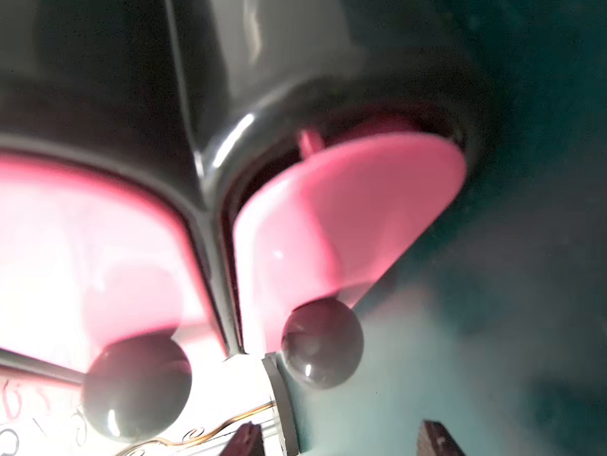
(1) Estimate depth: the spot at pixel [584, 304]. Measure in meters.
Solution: 0.063 m
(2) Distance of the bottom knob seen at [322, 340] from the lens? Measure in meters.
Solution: 0.113 m
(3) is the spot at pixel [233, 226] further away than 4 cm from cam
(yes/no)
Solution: yes
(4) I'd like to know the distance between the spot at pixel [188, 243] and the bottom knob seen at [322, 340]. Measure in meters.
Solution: 0.058 m
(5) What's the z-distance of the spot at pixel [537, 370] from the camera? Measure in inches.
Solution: 2.9 in
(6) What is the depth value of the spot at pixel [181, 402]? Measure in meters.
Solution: 0.112 m
